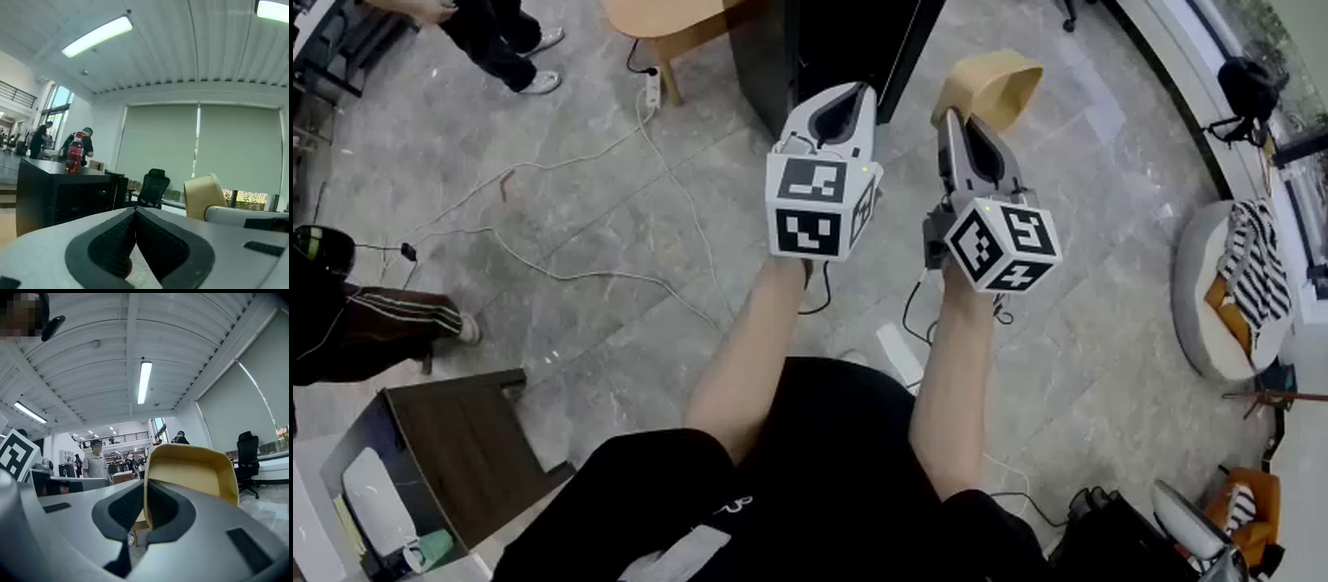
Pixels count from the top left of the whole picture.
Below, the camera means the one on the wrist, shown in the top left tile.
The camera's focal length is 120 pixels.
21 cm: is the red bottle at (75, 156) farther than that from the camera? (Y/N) Y
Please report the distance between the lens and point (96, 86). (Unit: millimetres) 2989 mm
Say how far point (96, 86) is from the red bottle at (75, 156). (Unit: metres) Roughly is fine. 3.17 m
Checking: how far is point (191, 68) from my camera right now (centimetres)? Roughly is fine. 202 cm
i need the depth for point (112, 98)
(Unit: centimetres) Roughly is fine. 310 cm
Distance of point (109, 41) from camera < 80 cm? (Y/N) N
